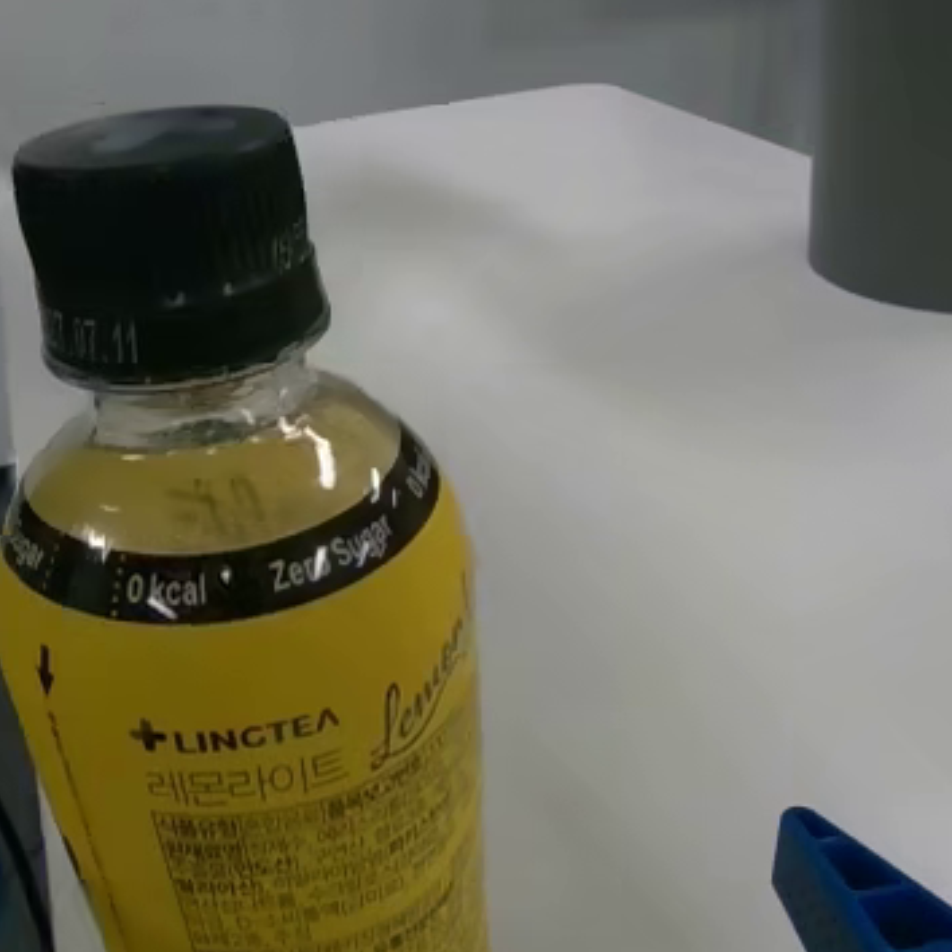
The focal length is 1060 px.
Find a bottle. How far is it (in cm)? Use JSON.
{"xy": [238, 638], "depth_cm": 11.2}
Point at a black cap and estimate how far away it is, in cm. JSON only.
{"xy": [203, 240], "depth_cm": 10.2}
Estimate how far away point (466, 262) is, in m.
0.66
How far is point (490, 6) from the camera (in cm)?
182.4
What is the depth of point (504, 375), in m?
0.52
